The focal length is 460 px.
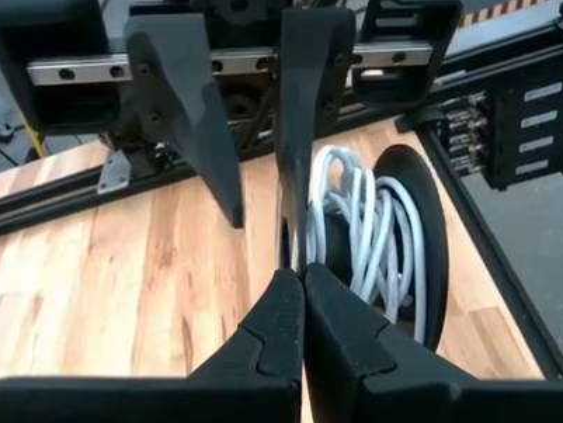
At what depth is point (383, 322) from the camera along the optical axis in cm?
7.4

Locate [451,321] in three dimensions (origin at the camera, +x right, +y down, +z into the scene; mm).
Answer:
(148, 96, 405)

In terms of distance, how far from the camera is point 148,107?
17.8cm

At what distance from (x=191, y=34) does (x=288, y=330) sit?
12.6cm

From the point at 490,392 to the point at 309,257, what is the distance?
7.8cm

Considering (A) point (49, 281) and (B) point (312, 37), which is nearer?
(B) point (312, 37)

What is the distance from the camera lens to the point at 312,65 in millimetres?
169

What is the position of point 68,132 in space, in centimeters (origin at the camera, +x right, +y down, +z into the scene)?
(-9.7, -3.6, 20.1)

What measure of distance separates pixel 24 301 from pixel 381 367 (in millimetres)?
631

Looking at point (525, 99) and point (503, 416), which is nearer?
point (503, 416)

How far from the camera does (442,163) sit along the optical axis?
539 millimetres

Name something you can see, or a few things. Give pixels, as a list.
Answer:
- cords (361,228)

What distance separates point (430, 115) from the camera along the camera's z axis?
591mm

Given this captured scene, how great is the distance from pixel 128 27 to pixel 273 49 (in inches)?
2.39

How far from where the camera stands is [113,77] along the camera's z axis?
18.2 centimetres

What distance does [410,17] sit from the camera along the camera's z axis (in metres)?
0.200

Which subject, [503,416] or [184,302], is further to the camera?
[184,302]

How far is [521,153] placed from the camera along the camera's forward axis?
665 millimetres
